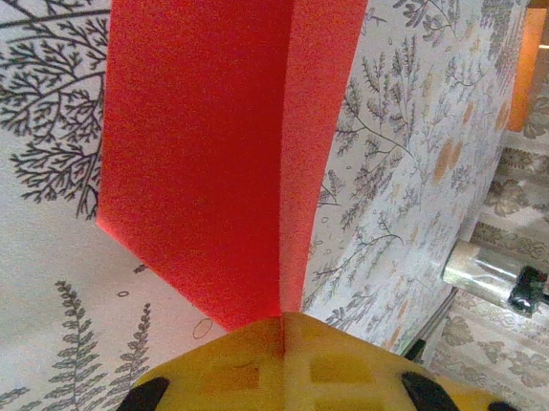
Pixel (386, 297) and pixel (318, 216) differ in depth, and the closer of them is pixel (318, 216).
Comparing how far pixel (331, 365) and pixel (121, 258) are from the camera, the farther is pixel (121, 258).
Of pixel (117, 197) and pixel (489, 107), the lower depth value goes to pixel (117, 197).
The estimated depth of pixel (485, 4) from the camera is 26.0 cm.
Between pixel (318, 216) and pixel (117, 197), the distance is 10.2 cm.
